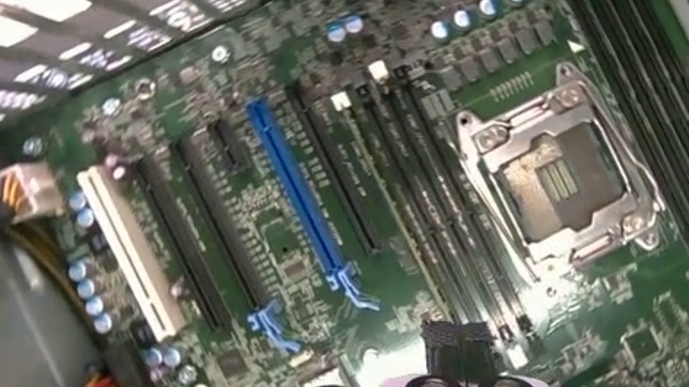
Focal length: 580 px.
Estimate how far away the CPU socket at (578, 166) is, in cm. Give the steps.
Physical span ≈ 7.5 cm
Opposite edges: (496, 215), (627, 138)
Span in the image = √((627 − 496)² + (215 − 138)²) = 152 px
Distance from the camera = focal length × physical span ÷ span in the image = 580 × 7.5 ÷ 152 = 28.6 cm
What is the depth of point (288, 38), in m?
0.285
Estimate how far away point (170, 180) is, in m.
0.281
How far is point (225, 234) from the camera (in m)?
0.273
